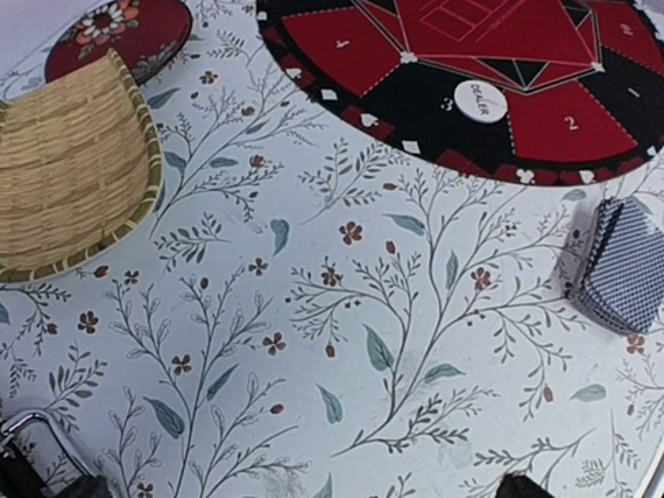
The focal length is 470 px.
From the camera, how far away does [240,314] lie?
298mm

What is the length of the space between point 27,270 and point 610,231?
408mm

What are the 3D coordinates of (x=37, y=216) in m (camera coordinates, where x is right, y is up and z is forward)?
(-0.233, 0.029, 0.318)

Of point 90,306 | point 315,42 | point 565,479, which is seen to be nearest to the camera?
point 565,479

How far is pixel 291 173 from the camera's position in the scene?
0.34 m

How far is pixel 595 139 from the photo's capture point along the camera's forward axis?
0.36m

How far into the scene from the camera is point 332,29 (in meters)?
0.41

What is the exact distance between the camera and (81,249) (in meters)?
0.29

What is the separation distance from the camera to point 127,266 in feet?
1.02

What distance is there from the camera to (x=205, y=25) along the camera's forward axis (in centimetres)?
42.3

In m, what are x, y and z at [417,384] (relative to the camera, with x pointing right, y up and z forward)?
(0.054, -0.084, 0.279)

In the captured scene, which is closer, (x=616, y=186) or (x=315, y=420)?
(x=315, y=420)

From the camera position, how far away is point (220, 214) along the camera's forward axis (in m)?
0.33

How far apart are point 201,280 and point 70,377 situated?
0.383ft

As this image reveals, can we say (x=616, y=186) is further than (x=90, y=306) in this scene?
Yes

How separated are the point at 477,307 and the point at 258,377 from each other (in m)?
0.15

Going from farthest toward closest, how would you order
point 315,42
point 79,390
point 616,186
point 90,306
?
point 315,42, point 616,186, point 90,306, point 79,390

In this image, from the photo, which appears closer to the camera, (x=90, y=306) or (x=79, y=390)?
(x=79, y=390)

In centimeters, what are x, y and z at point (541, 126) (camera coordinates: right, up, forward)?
(18.2, 10.7, 36.6)

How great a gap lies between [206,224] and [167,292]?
0.06 m

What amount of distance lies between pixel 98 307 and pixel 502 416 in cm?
28.3

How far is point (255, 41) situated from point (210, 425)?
0.34 metres

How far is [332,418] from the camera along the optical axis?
270mm
